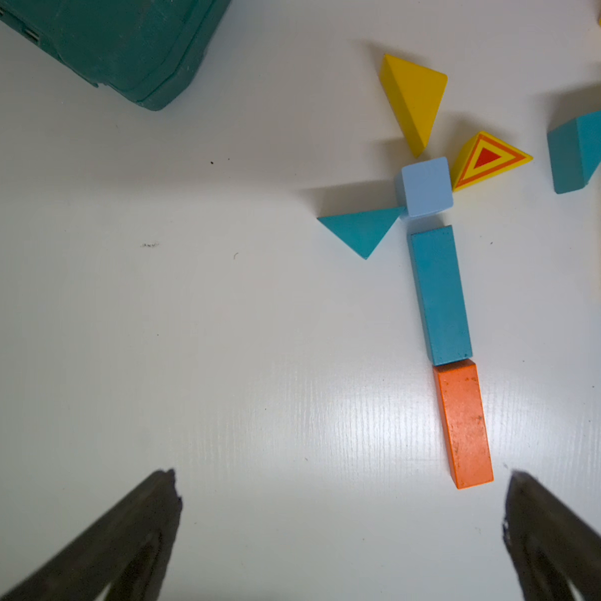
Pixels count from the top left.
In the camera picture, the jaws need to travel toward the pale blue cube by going up.
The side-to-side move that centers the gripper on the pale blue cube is 5.3 cm to the right.
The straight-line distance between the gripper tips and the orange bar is 18.1 cm.
